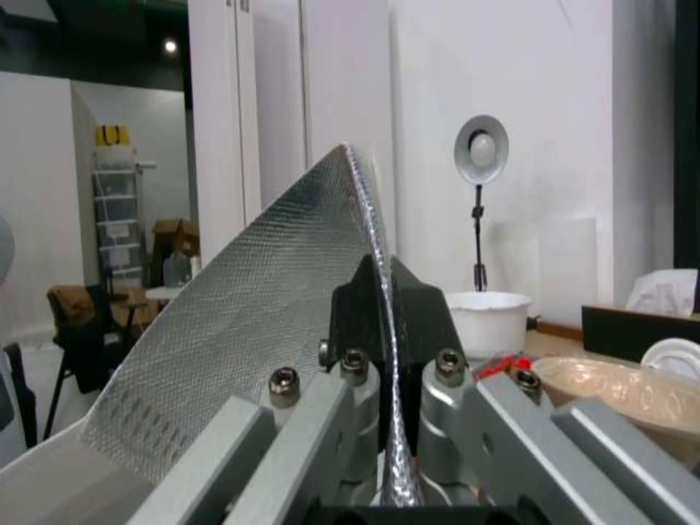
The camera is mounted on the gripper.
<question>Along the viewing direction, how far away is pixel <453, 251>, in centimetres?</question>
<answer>131.4cm</answer>
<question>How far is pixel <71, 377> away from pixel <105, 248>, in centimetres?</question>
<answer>148.3cm</answer>
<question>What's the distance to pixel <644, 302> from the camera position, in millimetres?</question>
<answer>730mm</answer>
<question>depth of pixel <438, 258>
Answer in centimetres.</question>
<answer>139.1cm</answer>
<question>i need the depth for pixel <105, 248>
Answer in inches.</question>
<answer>131.5in</answer>
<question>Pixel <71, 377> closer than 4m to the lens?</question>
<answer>yes</answer>
